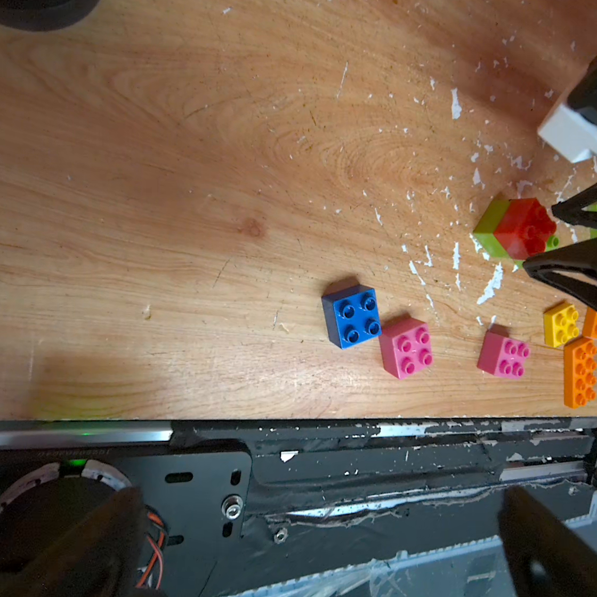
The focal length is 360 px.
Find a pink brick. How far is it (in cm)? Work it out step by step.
Location: (404, 341)
Endpoints: (382, 355), (430, 341)
Size in the image = √((430 - 382)² + (355 - 341)²) = 50 px
Real size ≈ 3.6 cm
Distance = focal length · real size / size in the image = 360 · 3.6 / 50 = 25.9 cm
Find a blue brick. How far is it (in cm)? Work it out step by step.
Location: (351, 306)
Endpoints: (346, 288), (358, 343)
Size in the image = √((358 - 346)² + (343 - 288)²) = 56 px
Real size ≈ 3.5 cm
Distance = focal length · real size / size in the image = 360 · 3.5 / 56 = 22.5 cm
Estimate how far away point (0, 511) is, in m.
0.183
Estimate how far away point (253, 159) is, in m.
0.212
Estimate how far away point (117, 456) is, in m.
0.205
